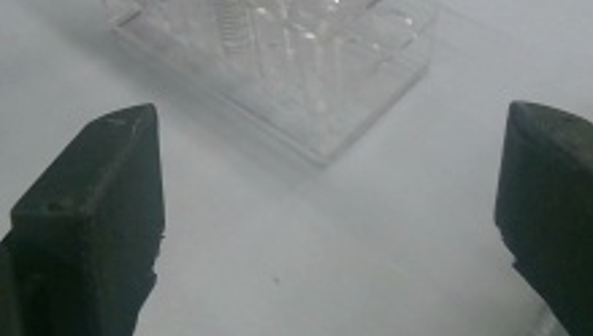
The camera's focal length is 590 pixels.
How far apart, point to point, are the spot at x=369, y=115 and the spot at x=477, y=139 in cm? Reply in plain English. It comes to 4.9 cm.
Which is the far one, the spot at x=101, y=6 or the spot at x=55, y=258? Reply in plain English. The spot at x=101, y=6 lies farther out.
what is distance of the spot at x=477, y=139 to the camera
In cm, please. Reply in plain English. 26.2 cm.
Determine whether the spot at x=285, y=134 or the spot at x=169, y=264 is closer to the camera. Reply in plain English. The spot at x=169, y=264 is nearer.
